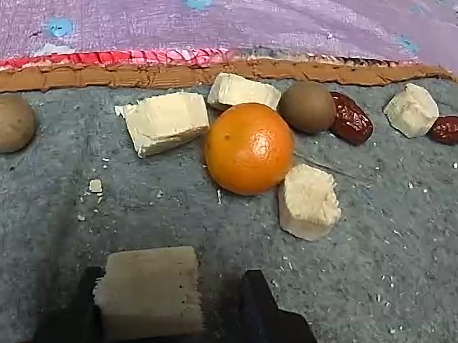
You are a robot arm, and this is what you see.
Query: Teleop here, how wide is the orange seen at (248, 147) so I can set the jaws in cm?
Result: ~3.2 cm
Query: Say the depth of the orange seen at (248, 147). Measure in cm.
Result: ~13.4 cm
